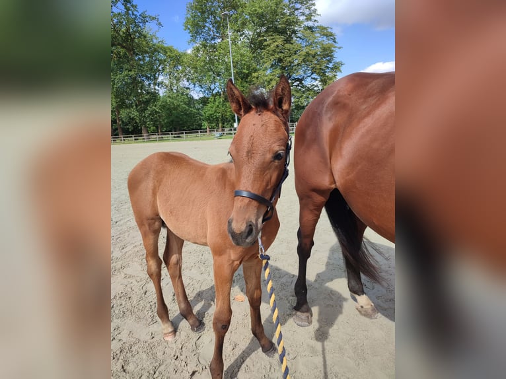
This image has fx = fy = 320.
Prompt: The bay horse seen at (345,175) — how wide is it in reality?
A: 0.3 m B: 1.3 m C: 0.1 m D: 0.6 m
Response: D: 0.6 m

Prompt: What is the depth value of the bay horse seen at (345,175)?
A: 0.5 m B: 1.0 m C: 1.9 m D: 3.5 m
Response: C: 1.9 m

